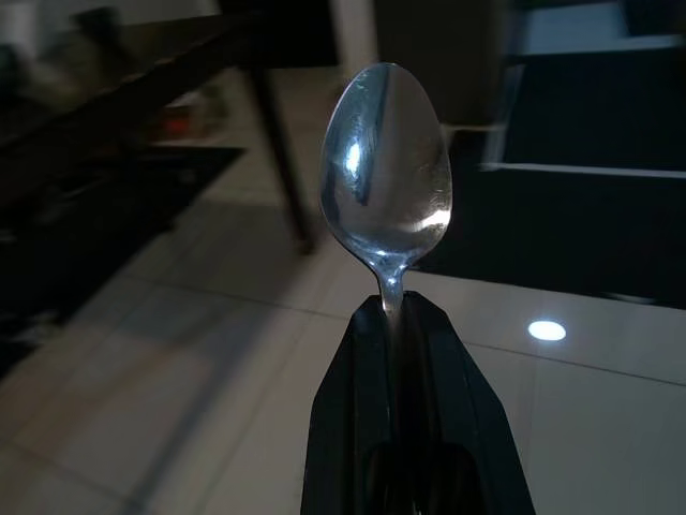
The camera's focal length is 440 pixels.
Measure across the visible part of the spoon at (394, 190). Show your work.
Real span ≈ 3.9 cm
Endpoints: (321, 190), (451, 190)
Apparent span = 451 - 321 = 130 px
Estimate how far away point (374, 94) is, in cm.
12.5
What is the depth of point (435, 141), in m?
0.127
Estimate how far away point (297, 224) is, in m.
1.253
